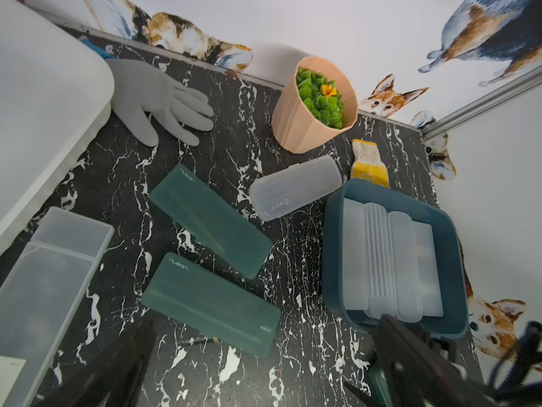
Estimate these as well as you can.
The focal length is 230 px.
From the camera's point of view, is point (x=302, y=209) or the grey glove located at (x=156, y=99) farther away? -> Point (x=302, y=209)
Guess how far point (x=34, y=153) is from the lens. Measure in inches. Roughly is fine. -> Approx. 11in
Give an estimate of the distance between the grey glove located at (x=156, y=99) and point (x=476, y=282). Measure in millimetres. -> Approx. 894mm
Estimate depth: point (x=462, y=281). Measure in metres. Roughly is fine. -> Approx. 0.50m
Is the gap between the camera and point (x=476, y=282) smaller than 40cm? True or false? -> False
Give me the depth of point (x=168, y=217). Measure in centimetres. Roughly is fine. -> Approx. 34cm
